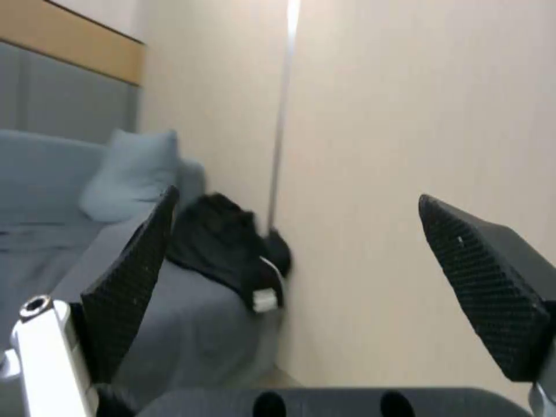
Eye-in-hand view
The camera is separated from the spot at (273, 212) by 113.4 centimetres.
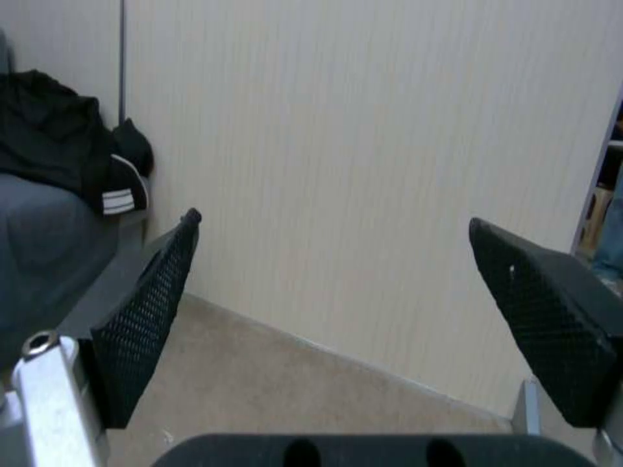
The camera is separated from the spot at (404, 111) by 82.0 centimetres.
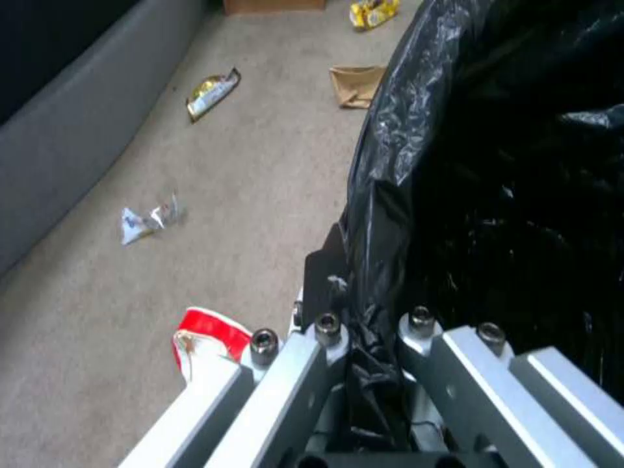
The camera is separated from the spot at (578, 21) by 14.2 centimetres.
